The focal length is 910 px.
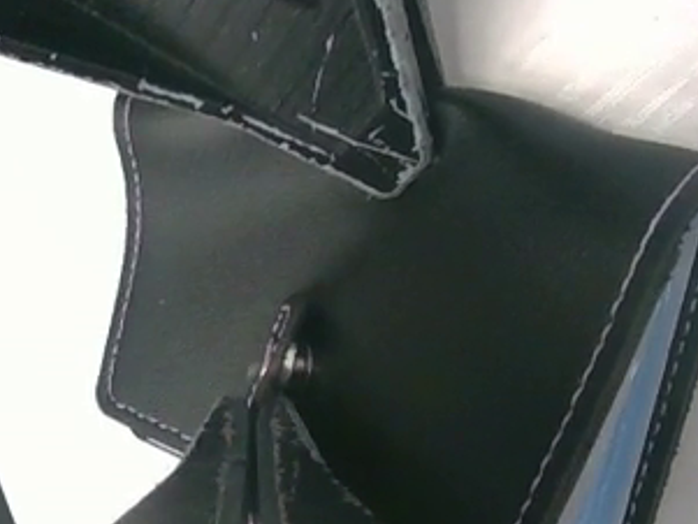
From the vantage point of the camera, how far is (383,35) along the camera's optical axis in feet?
0.45

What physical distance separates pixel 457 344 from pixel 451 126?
0.04 meters

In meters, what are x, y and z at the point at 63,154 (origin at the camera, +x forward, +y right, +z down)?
(0.203, -0.065, -0.025)

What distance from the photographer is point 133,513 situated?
93mm

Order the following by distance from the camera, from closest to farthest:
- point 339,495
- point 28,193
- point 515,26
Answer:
point 339,495, point 515,26, point 28,193

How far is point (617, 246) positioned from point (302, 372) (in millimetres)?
55

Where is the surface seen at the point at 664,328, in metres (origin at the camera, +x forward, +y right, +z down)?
(0.135, 0.046, 0.010)

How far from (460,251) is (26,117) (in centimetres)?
11.9

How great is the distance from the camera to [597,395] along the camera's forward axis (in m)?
0.13

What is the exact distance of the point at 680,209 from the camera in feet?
0.41

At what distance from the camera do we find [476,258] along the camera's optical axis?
5.56 inches

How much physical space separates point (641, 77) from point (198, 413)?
0.09 m

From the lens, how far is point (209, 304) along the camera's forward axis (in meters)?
0.17

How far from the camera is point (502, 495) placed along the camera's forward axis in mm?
131

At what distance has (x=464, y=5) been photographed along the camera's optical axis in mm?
156

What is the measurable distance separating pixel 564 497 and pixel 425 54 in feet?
0.23

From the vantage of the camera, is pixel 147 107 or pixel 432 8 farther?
pixel 147 107

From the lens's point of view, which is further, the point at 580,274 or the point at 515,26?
the point at 515,26

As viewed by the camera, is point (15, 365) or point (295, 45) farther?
point (15, 365)

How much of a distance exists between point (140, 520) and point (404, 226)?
73 mm

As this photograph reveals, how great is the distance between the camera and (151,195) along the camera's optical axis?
18.0 centimetres

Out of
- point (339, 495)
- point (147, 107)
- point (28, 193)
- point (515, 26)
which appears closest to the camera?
point (339, 495)

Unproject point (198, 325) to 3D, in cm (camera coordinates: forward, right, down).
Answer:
(16.8, -2.8, 1.2)
